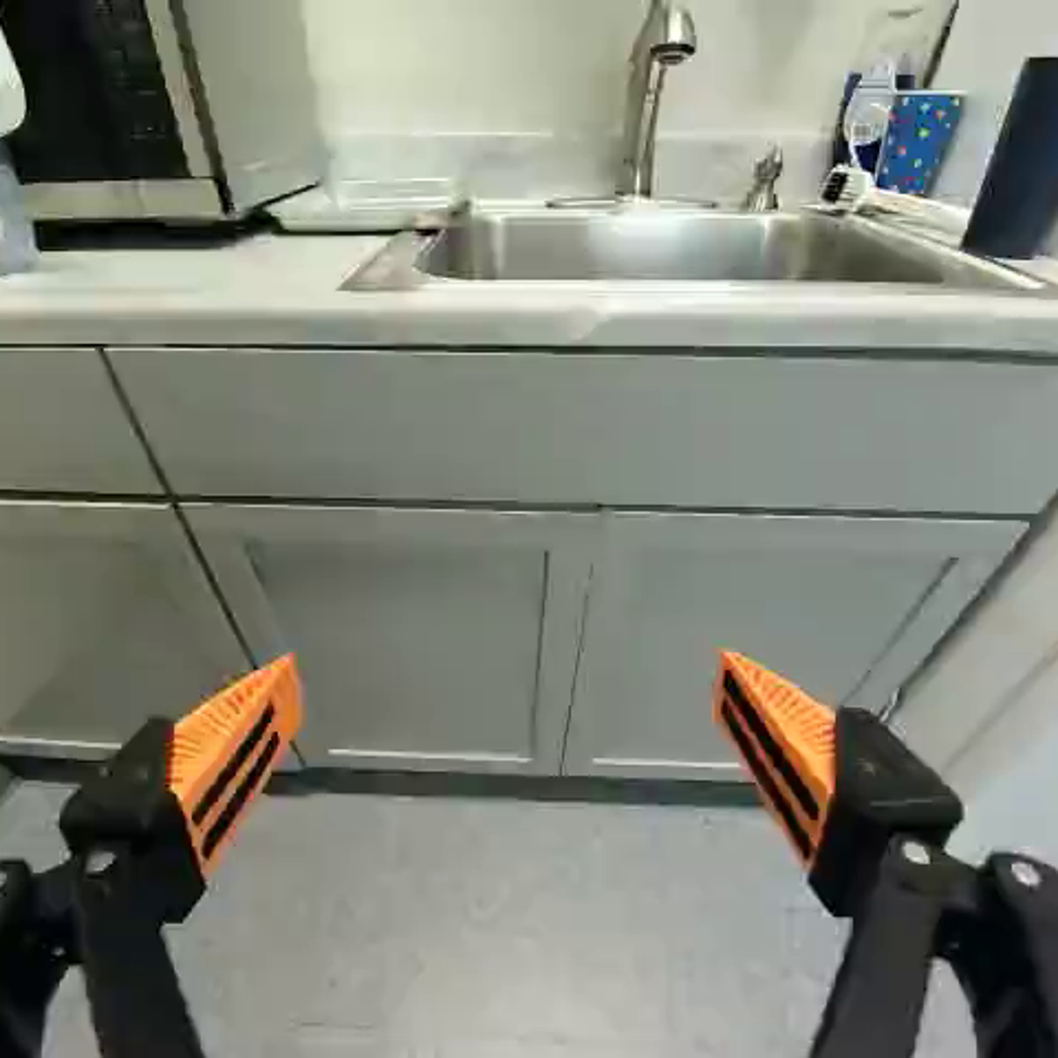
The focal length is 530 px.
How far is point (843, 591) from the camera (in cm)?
59.4
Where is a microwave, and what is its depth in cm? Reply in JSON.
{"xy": [170, 109], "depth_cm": 50.6}
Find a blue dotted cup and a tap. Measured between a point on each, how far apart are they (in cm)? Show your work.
Blue dotted cup: at (926, 120), depth: about 66.8 cm
Tap: at (666, 42), depth: about 53.8 cm
Difference across the image: about 38.6 cm
Depth difference = 66.8 - 53.8 = 13.0 cm
Distance = sqrt(difference across the image^2 + depth difference^2) = sqrt(38.6^2 + 13.0^2) = 40.7 cm
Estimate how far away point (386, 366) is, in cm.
45.7
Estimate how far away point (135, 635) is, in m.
0.700
